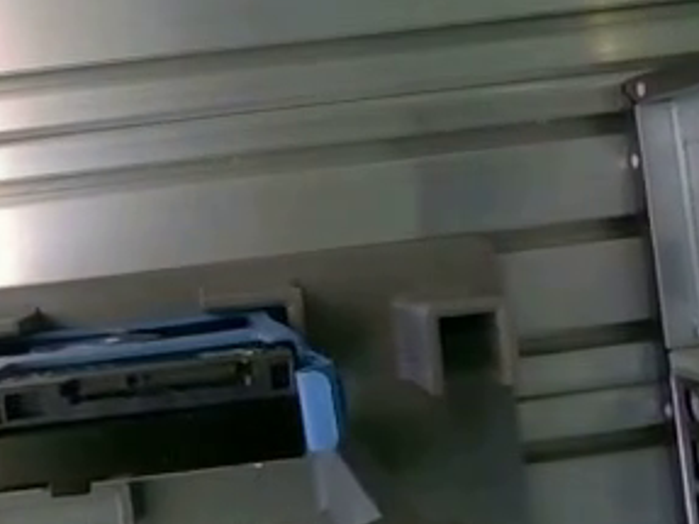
[request] What's the z-distance of the surface at <6, 125> from the camera? [centimetres] Say it as you would aloud.
[reply] thirty-four centimetres
[request] Between the surface at <273, 232> and the disk at <88, 425>, which is at greater depth?
[reply] the surface at <273, 232>
[request] Find the real distance, not the image one, between the surface at <273, 232> and the disk at <88, 425>. [centimetres] Say it as you would aloud.
[reply] seventeen centimetres
[request] am i right that the surface at <81, 486> is further from camera than the surface at <454, 52>
(yes/no)
[reply] no
